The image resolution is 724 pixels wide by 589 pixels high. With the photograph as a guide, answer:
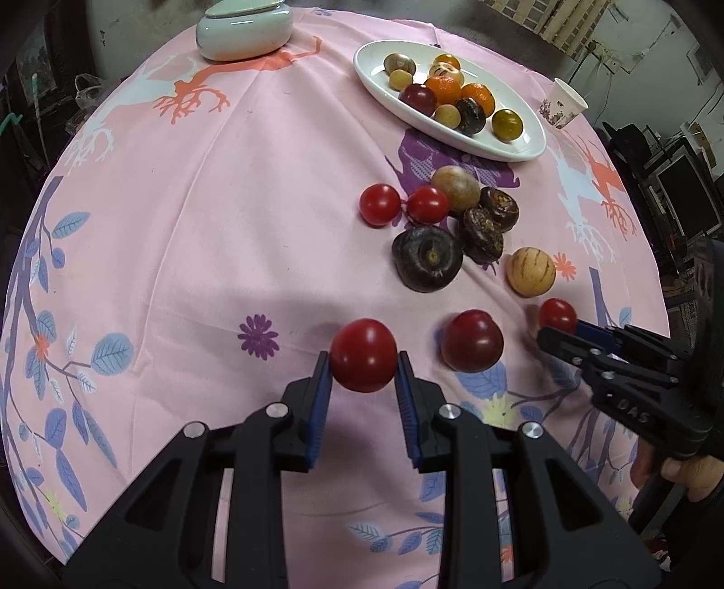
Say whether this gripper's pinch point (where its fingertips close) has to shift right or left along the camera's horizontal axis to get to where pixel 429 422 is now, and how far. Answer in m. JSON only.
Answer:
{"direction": "right", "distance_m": 0.020}

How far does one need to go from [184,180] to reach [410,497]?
0.920ft

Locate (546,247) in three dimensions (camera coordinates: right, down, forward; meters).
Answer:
(0.187, -0.041, 0.235)

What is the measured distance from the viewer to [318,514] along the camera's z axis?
4.93 inches

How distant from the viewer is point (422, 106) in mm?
220

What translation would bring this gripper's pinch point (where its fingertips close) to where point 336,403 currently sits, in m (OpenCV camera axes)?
(-0.015, 0.033, 0.023)

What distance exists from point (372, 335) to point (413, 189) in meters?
0.151

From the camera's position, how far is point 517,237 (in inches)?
8.97

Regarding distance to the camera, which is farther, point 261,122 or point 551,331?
point 261,122

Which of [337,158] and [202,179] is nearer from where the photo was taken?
[202,179]

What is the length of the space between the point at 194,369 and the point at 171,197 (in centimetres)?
13.1

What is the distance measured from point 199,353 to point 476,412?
18.6 cm

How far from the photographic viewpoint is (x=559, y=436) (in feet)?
0.559

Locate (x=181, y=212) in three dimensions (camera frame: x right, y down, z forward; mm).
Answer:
(-134, -56, 168)

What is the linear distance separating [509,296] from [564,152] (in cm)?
32.1

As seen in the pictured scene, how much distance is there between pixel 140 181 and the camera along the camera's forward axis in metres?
0.166

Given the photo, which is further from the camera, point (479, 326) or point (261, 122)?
point (261, 122)

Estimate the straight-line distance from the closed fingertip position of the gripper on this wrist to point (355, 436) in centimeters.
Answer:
5.6

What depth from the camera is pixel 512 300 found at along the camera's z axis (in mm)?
200

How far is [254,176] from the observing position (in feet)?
0.624

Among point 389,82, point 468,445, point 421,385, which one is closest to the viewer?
point 468,445

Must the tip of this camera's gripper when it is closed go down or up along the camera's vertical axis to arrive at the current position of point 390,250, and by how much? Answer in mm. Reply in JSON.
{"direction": "up", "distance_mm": 61}

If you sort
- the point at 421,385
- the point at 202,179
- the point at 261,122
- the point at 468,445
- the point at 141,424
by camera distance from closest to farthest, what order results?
the point at 468,445 < the point at 421,385 < the point at 141,424 < the point at 202,179 < the point at 261,122

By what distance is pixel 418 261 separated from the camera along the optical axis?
174 mm

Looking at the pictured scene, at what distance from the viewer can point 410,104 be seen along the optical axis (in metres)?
0.220

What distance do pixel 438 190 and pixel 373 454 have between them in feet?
0.601

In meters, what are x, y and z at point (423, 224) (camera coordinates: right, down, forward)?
(0.042, -0.043, 0.184)
